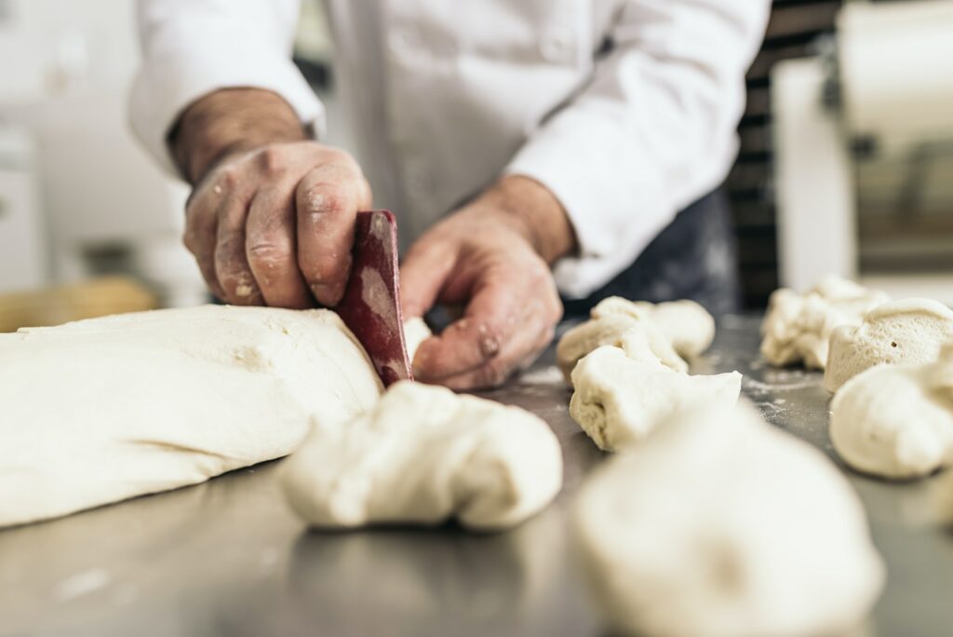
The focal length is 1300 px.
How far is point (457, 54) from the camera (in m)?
1.015
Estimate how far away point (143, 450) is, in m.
0.605
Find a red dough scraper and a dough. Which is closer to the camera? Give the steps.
Red dough scraper: at (376, 295), depth ≈ 68.5 cm
Dough: at (425, 464), depth ≈ 52.5 cm
Depths: 52.5 < 68.5
Answer: dough
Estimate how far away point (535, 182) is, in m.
0.922
